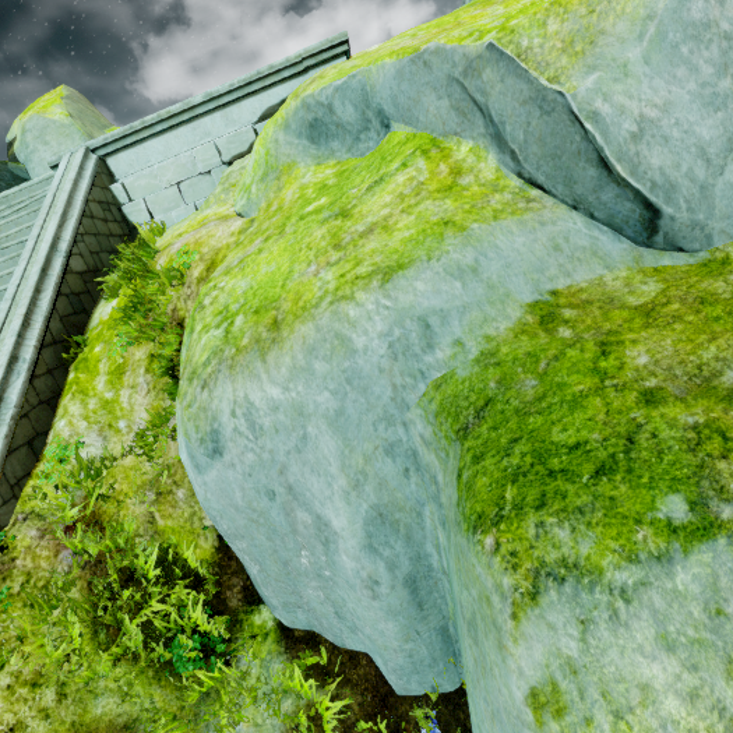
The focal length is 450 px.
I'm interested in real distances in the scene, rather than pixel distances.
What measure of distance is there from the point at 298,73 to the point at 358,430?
7756 mm

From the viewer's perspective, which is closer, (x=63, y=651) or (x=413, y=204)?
(x=413, y=204)

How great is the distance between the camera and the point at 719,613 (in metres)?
1.76

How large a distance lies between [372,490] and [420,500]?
1.17ft

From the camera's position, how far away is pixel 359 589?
3.23 meters

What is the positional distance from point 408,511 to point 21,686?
3.39 meters

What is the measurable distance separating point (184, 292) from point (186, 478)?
7.49 ft

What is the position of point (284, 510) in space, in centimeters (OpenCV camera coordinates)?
(-61, 105, 340)

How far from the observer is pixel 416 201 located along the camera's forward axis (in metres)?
3.46

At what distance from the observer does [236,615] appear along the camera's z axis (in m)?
4.22

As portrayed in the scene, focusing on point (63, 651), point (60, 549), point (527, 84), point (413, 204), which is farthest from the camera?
point (60, 549)

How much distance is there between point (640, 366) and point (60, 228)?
7.90 metres

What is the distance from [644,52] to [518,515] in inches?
109

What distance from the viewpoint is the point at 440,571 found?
10.7ft

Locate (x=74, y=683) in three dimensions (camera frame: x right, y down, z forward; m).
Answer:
(-2.34, 2.52, 3.77)

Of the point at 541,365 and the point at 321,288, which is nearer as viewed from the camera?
the point at 541,365

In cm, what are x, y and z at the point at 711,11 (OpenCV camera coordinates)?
(200, -206, 245)

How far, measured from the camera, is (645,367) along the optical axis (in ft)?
7.61

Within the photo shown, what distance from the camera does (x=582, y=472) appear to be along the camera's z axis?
2.11 meters

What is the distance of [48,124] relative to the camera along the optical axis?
1540 centimetres

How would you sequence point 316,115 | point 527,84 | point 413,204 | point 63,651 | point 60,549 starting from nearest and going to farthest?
point 527,84, point 413,204, point 63,651, point 60,549, point 316,115

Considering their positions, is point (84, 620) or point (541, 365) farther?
point (84, 620)

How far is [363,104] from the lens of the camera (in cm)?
489
